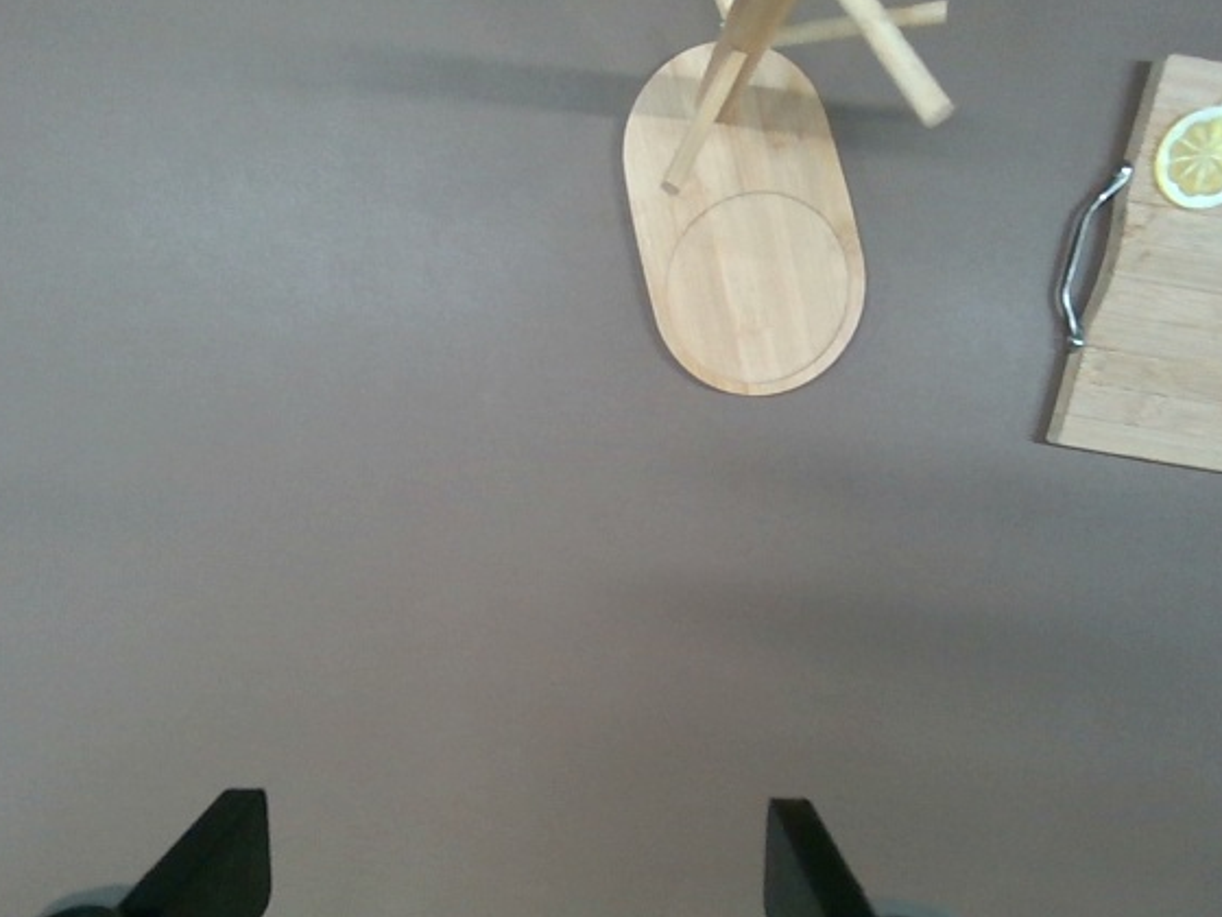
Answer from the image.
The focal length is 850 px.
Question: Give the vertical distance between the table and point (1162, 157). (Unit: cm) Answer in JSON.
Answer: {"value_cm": 1.8}

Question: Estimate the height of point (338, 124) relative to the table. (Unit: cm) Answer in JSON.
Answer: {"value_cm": 0.0}

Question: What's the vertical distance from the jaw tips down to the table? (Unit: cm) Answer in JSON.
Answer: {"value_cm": 42.9}

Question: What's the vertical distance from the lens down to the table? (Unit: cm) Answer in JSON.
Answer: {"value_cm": 57.6}

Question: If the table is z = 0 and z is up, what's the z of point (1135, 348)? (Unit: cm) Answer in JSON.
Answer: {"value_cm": 1.5}

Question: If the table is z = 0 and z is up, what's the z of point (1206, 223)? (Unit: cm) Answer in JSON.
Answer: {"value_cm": 1.5}

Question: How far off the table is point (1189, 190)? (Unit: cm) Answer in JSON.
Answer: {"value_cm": 1.8}

